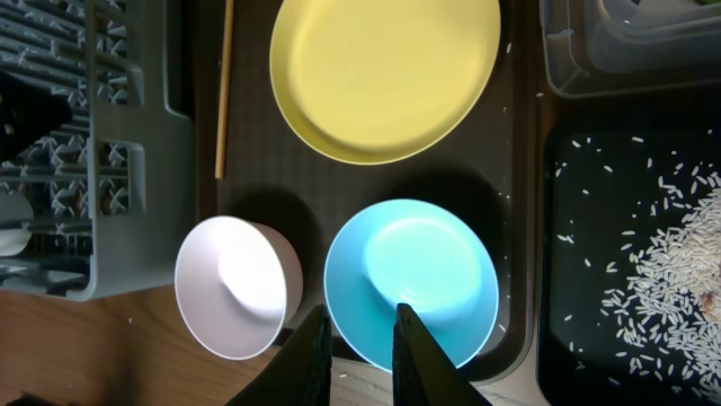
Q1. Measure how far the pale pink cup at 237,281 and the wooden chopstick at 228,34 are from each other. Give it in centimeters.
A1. around 24.0cm

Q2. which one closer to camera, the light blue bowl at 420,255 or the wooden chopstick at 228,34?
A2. the light blue bowl

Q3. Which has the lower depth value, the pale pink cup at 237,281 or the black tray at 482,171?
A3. the black tray

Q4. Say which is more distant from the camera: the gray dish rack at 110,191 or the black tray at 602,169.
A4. the gray dish rack

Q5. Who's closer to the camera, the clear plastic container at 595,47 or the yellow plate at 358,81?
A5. the clear plastic container

